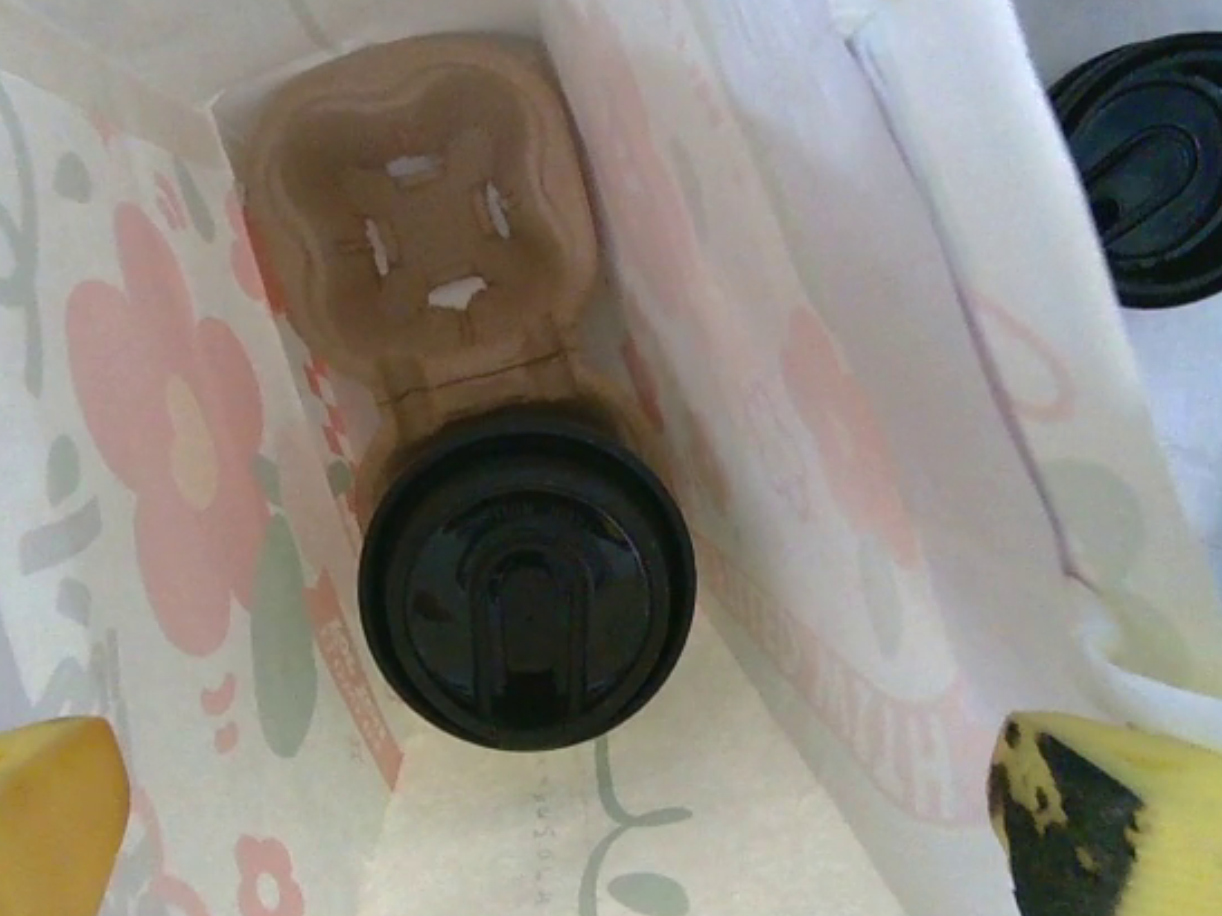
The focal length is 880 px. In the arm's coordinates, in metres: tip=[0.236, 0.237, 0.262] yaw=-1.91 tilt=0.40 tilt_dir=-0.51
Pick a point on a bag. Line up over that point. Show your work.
Bag: pixel (173, 405)
Where the gripper would land: (517, 539)
Error right in the image ≈ -0.077 m
Error up in the image ≈ 0.035 m
Image right, in the arm's axes = (cos(yaw), sin(yaw)) = (cos(-1.91), sin(-1.91)) = (-0.333, -0.943)
Image up, in the arm's axes = (-sin(yaw), cos(yaw)) = (0.943, -0.333)
Move = error right * image right + error up * image up = -0.077 * (-0.333, -0.943) + 0.035 * (0.943, -0.333) = (0.059, 0.061) m
New position = tip + move = (0.236, 0.237) + (0.059, 0.061) = (0.295, 0.298) m
Length of the move = sqrt(0.059^2 + 0.061^2) = 0.085 m
Lined up to begin with (within 0.02 m)? 0.085 >= 0.02, so no
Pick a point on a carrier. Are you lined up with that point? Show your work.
Carrier: pixel (423, 226)
Where the gripper would land: (517, 539)
Error right in the image ≈ -0.030 m
Error up in the image ≈ 0.096 m
Image right, in the arm's axes = (cos(yaw), sin(yaw)) = (cos(-1.91), sin(-1.91)) = (-0.333, -0.943)
Image up, in the arm's axes = (-sin(yaw), cos(yaw)) = (0.943, -0.333)
Move = error right * image right + error up * image up = -0.030 * (-0.333, -0.943) + 0.096 * (0.943, -0.333) = (0.101, -0.004) m
New position = tip + move = (0.236, 0.237) + (0.101, -0.004) = (0.337, 0.233) m
Length of the move = sqrt(0.101^2 + (-0.004)^2) = 0.101 m
Lined up (within 0.02 m)? 0.101 >= 0.02, so no
